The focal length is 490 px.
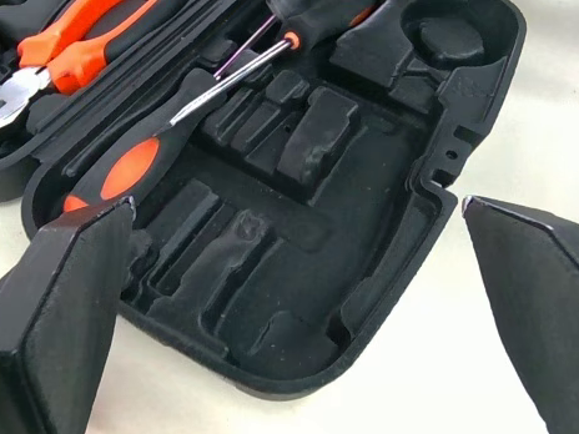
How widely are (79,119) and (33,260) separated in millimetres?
154

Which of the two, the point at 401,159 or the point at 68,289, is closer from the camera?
the point at 68,289

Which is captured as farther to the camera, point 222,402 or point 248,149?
point 248,149

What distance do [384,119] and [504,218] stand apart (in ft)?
0.520

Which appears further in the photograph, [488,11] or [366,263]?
[488,11]

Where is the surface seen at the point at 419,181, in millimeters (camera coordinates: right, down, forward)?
(51, -14, 196)

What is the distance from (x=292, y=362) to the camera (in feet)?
0.567

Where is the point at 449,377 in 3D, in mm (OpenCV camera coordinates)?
(59, 59, 187)

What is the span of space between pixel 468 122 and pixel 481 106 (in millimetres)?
17

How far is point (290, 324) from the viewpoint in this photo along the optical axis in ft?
0.600

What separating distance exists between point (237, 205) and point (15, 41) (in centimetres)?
14.5

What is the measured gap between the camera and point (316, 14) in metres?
0.246

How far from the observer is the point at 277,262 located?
0.198 meters

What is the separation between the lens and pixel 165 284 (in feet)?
0.604

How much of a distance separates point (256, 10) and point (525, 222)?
21.5cm

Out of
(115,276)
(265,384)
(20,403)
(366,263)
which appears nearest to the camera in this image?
(20,403)

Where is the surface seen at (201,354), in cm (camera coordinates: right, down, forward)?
(-2.8, 4.4, 15.9)

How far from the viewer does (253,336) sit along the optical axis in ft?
0.588

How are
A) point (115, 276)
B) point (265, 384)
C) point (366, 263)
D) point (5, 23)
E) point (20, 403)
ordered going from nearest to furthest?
point (20, 403), point (115, 276), point (265, 384), point (366, 263), point (5, 23)

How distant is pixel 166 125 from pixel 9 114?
7.0cm

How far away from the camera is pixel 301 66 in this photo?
0.245m

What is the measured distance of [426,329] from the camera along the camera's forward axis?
196 millimetres

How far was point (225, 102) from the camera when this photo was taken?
0.225m
